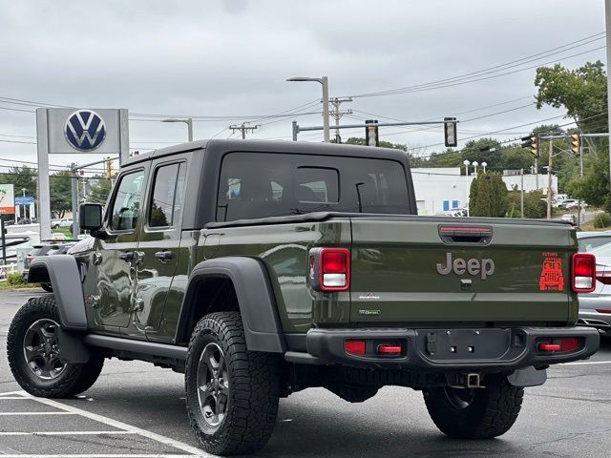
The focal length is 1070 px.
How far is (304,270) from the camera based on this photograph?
6.21 m

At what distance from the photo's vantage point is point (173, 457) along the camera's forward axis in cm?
687

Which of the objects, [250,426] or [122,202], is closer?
[250,426]

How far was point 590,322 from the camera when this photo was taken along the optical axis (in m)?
13.3

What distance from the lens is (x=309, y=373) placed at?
685 cm

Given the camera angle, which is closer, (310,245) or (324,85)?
(310,245)

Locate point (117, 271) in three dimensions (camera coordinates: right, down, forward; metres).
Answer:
(-1.51, 0.34, 8.59)

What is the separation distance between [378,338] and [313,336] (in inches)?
14.7

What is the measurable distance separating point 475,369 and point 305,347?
3.40 feet

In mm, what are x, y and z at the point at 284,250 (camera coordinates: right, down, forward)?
(-128, 128, 6395)

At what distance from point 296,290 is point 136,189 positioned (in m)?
2.80

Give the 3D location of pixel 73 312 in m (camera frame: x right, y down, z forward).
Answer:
(-1.96, 0.70, 9.02)

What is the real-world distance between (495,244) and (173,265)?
242 centimetres

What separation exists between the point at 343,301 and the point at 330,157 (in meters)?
2.41

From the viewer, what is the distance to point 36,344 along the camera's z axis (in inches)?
382

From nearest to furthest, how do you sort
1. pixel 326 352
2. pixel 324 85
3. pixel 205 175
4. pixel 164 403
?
pixel 326 352 < pixel 205 175 < pixel 164 403 < pixel 324 85

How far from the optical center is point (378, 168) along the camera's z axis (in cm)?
853

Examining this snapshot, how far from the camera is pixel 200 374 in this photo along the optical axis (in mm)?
7094

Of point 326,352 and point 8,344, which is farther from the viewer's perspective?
point 8,344

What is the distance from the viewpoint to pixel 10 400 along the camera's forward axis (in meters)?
9.52

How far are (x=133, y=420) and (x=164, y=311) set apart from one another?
1.21 metres

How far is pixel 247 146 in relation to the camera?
25.8ft

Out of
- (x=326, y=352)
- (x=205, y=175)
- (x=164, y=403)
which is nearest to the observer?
(x=326, y=352)
